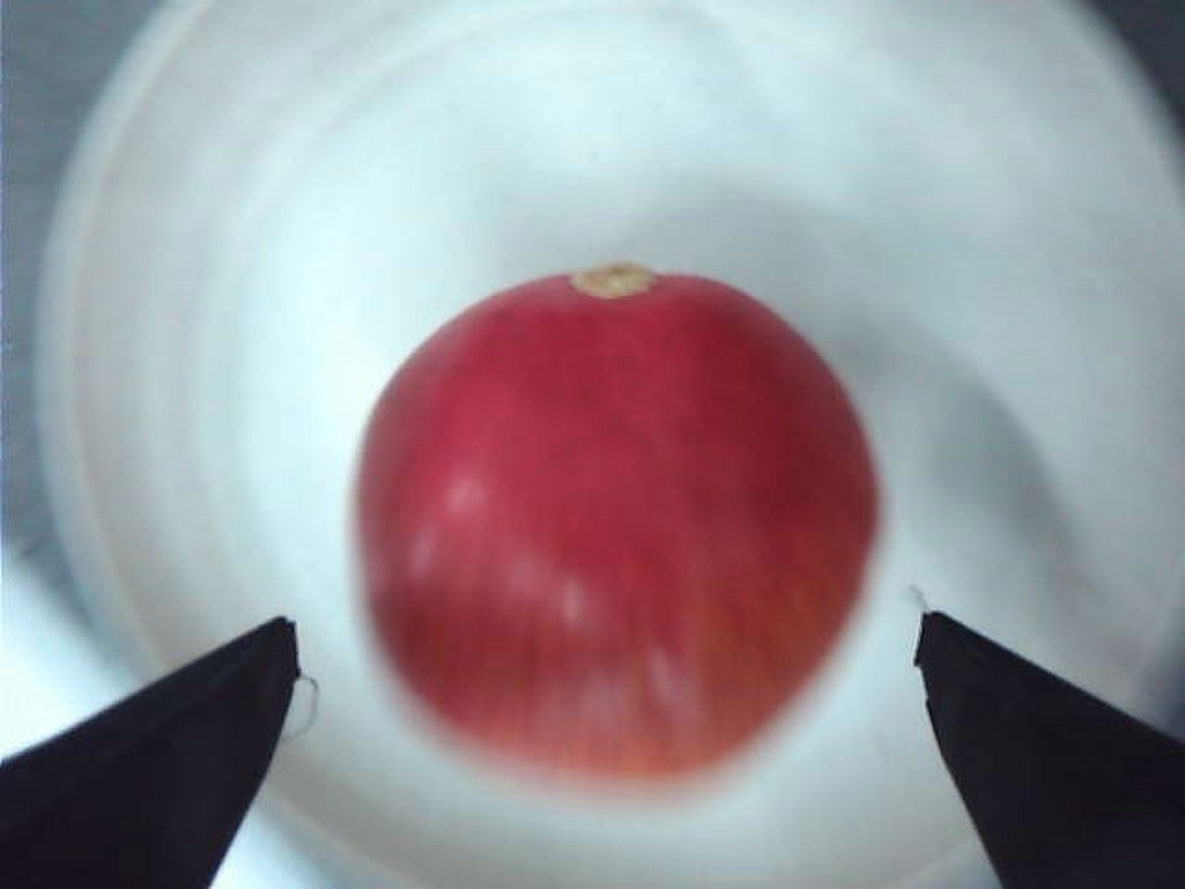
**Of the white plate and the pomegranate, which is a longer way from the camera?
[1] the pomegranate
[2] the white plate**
[2] the white plate

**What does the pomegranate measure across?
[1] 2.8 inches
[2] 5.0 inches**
[1] 2.8 inches

